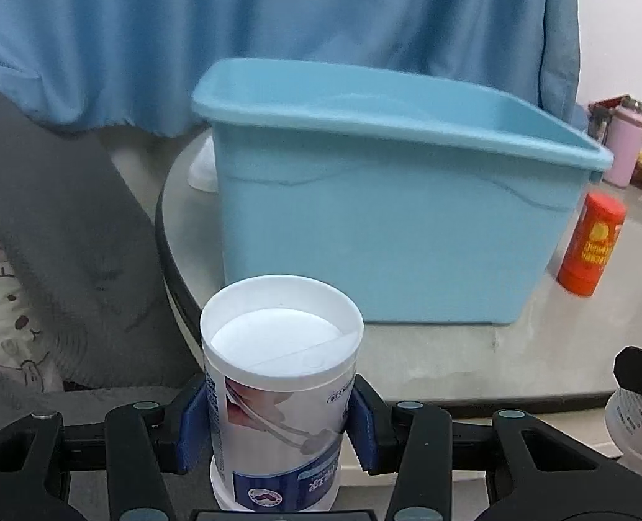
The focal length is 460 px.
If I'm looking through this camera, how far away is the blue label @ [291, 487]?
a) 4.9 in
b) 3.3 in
a) 4.9 in
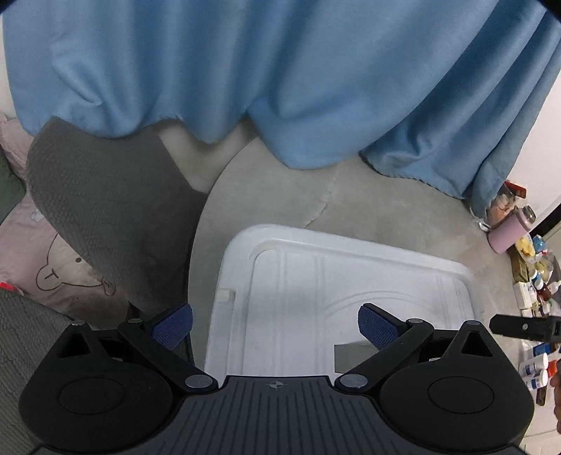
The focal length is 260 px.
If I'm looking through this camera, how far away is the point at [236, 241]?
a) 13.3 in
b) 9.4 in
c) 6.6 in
b) 9.4 in
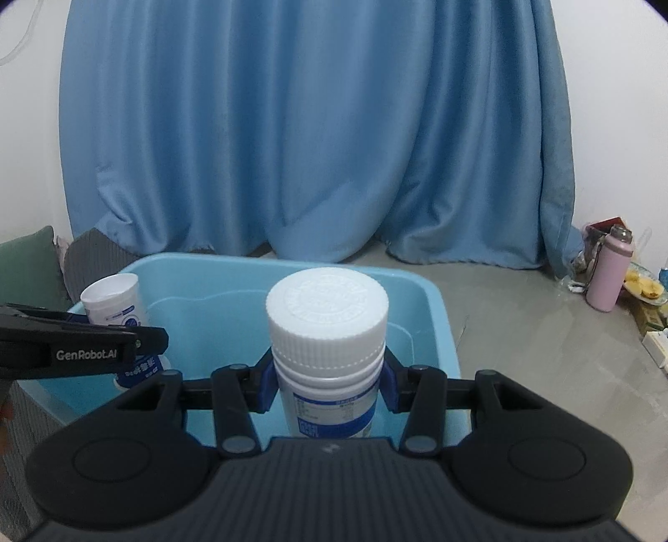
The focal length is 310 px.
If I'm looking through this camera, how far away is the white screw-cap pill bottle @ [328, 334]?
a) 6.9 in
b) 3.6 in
b) 3.6 in
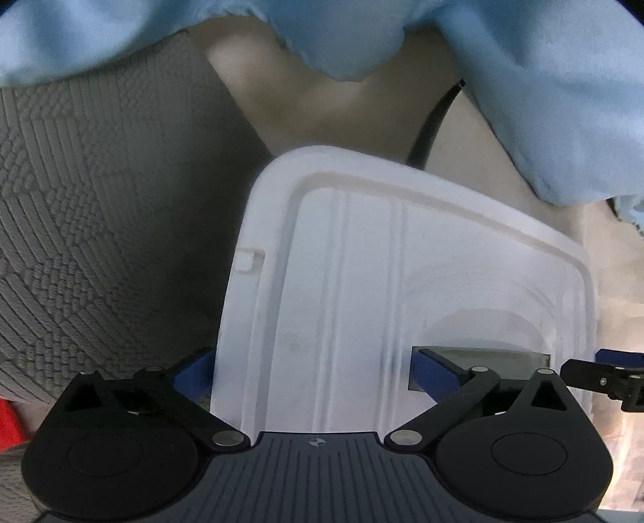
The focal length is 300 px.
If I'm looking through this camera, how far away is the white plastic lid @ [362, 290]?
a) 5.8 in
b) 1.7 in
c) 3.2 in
a) 5.8 in
